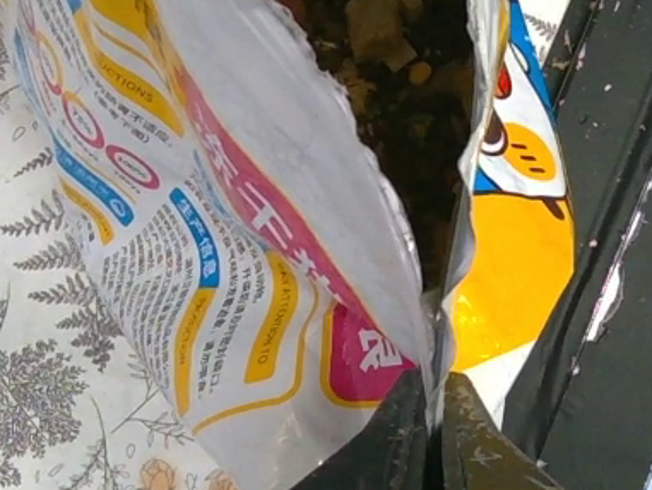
point 570,173 distance from lens: 0.38 m
depth of point 608,35: 0.39 m
farther one between point 632,235 and point 493,367: point 632,235
